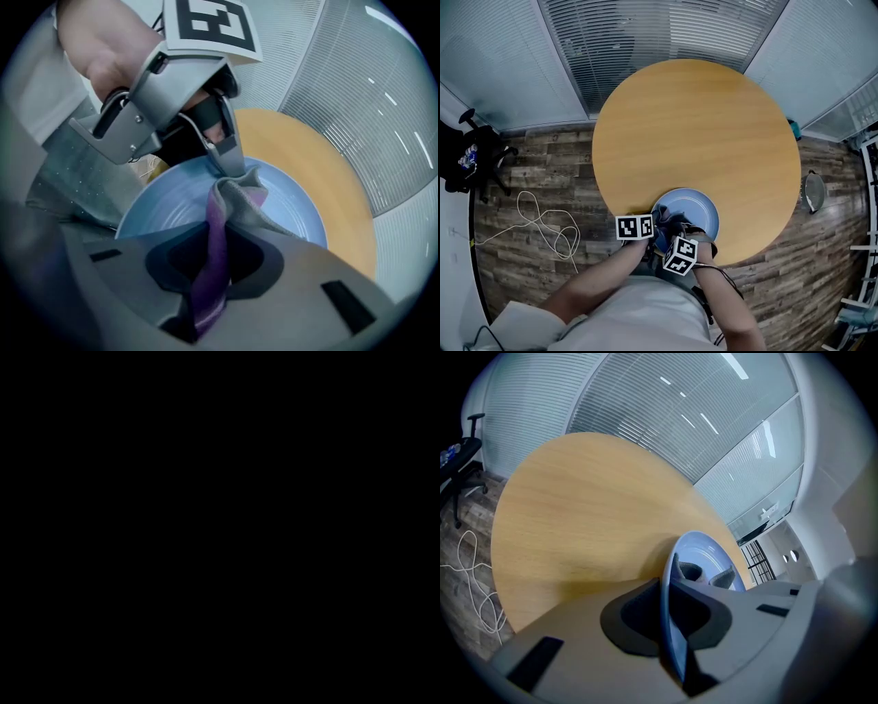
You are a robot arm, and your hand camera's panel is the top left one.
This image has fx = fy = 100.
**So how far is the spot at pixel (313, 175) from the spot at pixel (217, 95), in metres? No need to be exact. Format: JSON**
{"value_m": 0.28}

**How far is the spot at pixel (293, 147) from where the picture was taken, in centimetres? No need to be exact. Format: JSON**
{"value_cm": 24}

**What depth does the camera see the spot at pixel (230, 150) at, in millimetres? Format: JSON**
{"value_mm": 93}

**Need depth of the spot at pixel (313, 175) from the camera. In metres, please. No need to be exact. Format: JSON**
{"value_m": 0.20}

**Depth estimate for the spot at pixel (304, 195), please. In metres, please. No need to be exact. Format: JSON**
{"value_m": 0.13}

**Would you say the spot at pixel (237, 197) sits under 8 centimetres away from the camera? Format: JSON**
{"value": false}

